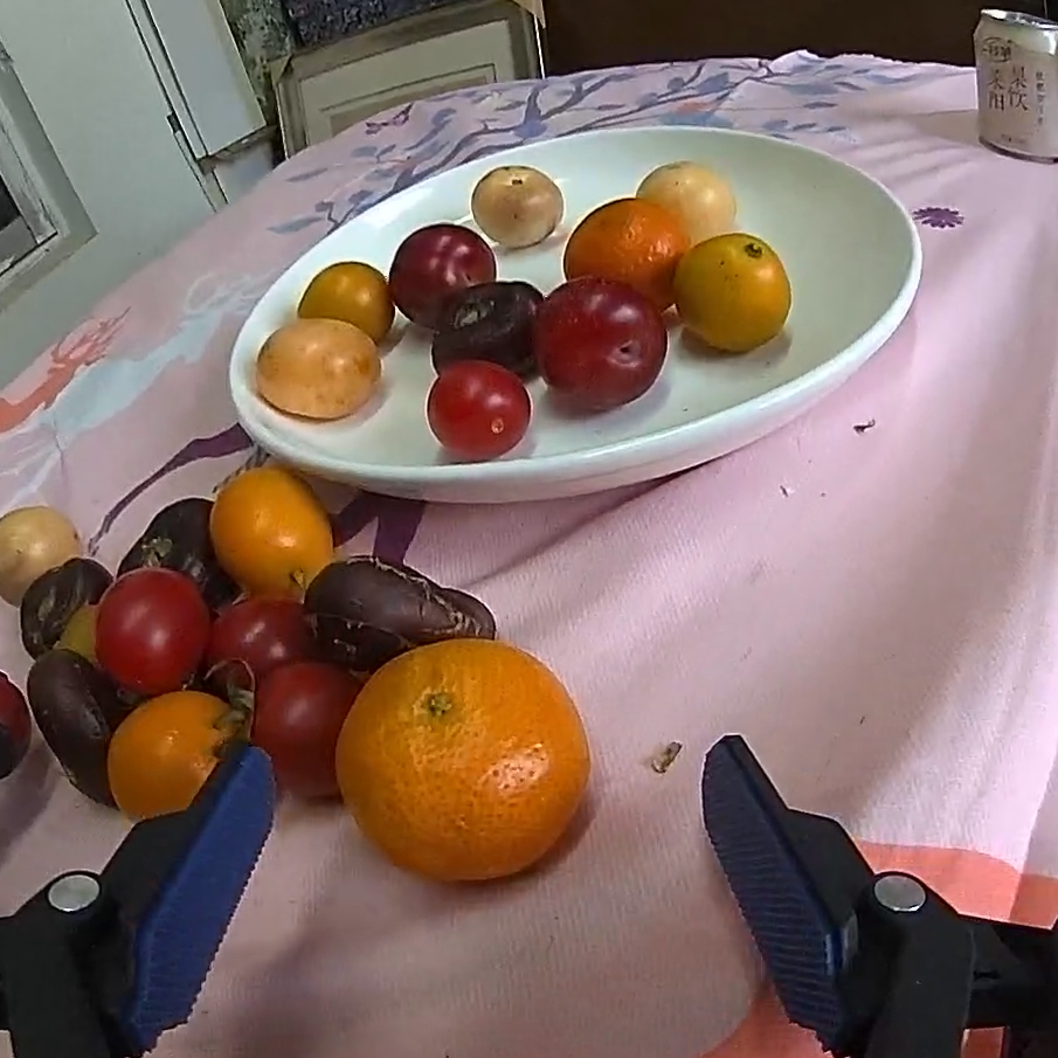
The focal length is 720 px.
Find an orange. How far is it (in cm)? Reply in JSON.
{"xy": [463, 754], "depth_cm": 11.7}
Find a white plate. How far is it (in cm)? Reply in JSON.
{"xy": [846, 242], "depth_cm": 22.1}
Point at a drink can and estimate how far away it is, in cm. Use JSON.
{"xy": [1002, 74], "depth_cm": 26.4}
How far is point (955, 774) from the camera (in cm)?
10.5
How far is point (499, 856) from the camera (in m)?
0.117
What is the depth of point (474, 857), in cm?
11.7
